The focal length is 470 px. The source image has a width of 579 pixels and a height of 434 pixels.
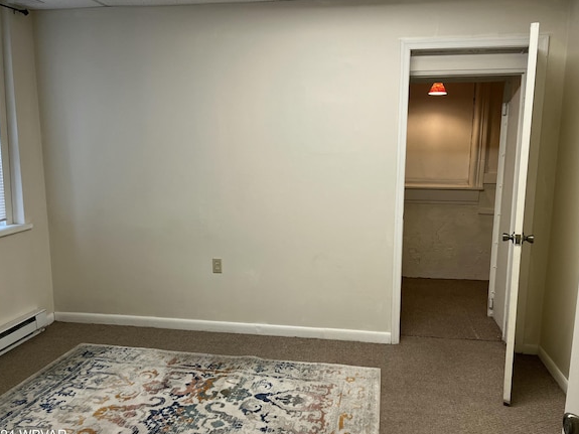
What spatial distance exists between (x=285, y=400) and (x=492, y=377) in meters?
1.34

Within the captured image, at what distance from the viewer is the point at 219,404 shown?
266cm

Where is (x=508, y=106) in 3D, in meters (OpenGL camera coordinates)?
(1.69, 0.86, -3.62)

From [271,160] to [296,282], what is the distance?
938 millimetres

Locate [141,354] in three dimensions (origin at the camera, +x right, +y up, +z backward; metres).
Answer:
(-1.03, -0.96, -3.30)

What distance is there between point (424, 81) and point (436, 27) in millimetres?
403

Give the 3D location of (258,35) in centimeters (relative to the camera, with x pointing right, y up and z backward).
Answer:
(-22, 128, -334)

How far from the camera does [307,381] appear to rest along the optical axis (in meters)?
2.91

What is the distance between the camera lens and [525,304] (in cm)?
327

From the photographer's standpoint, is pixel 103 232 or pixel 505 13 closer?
pixel 505 13

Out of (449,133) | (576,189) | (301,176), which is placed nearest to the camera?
(576,189)

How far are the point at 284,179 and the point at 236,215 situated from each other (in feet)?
1.53

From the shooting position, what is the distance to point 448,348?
3376mm

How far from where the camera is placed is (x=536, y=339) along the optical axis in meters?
3.31

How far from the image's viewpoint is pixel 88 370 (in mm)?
3088

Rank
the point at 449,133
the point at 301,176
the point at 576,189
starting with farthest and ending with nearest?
1. the point at 449,133
2. the point at 301,176
3. the point at 576,189

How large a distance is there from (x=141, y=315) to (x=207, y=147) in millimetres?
1484

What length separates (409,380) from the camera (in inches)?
116

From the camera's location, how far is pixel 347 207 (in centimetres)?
342

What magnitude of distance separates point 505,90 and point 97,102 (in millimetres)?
3171

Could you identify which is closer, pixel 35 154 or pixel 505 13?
pixel 505 13

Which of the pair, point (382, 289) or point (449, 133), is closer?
point (382, 289)

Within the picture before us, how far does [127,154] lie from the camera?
3637mm
